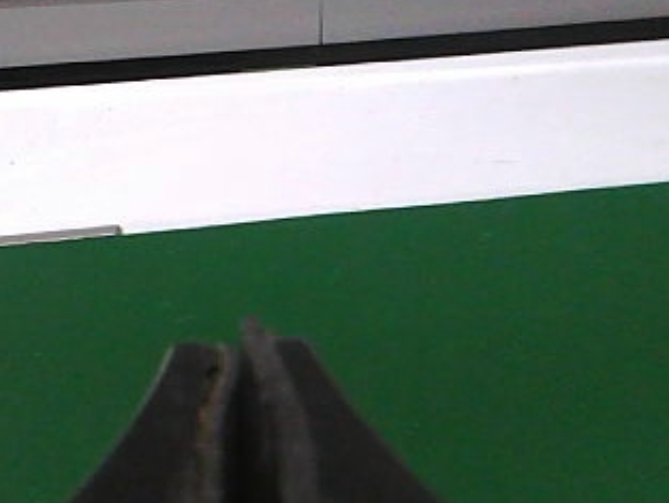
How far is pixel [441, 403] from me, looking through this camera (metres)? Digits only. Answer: 0.352
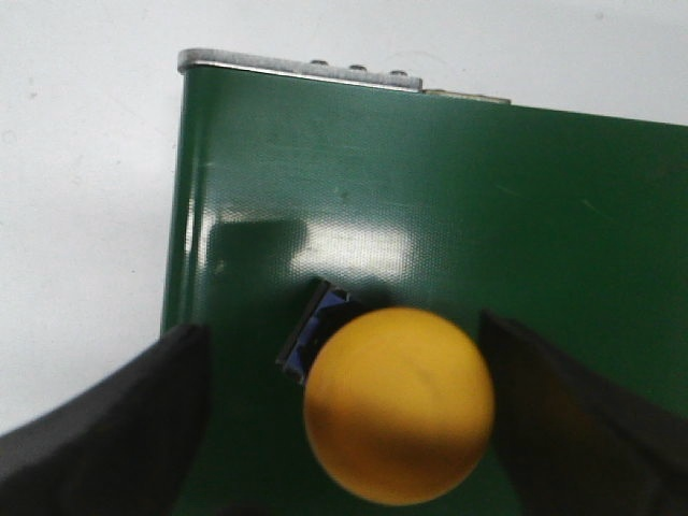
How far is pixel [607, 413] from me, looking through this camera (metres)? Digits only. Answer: 0.079
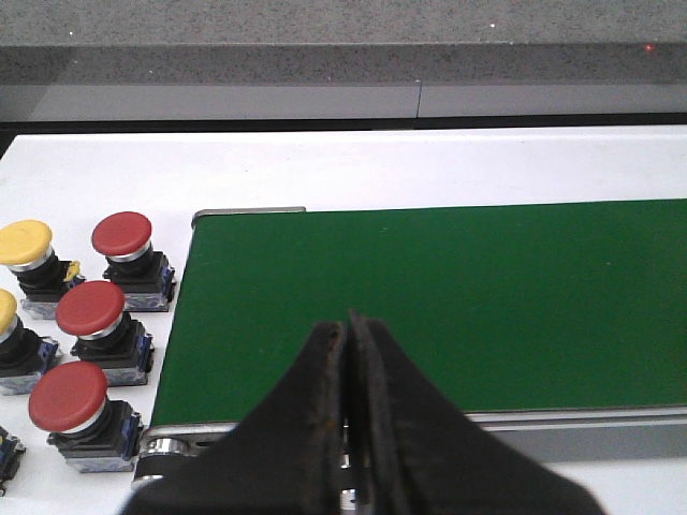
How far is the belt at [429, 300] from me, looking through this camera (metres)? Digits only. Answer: 0.314
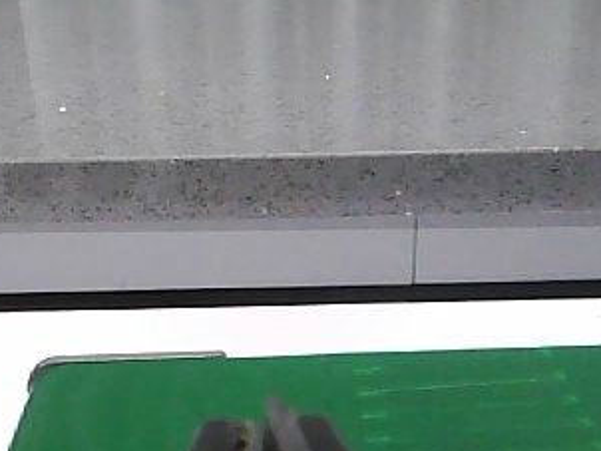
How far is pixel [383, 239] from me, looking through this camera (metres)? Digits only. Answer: 0.585
